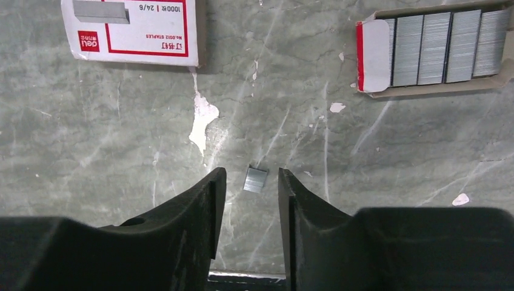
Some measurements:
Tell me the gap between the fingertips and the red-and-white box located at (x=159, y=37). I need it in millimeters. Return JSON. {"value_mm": 87}
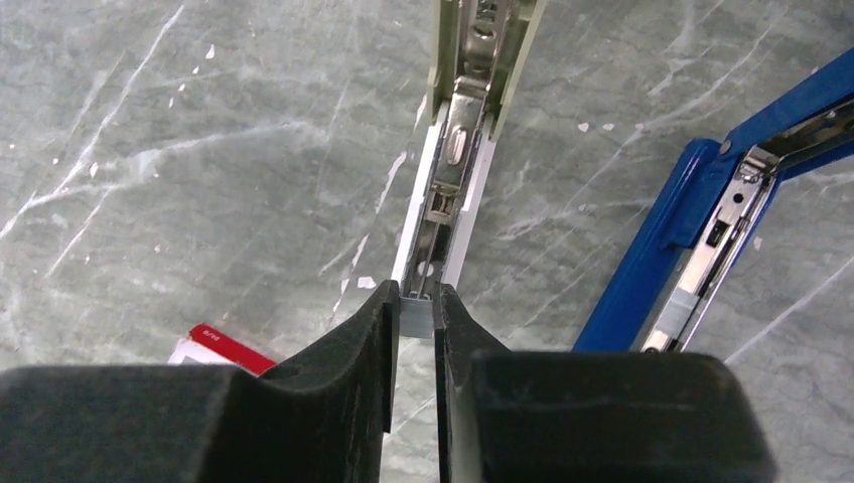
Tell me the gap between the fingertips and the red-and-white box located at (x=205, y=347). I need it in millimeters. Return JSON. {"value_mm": 119}
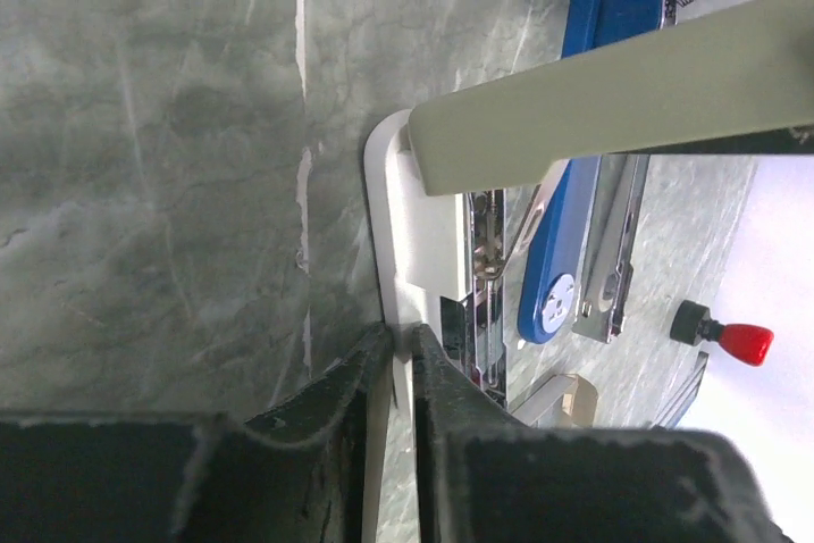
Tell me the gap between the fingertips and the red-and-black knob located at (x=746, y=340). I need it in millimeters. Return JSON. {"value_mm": 401}
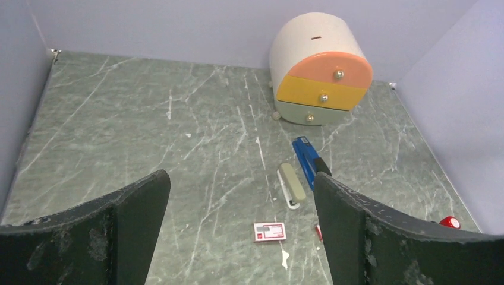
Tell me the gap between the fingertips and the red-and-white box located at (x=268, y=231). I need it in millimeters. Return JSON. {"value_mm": 425}
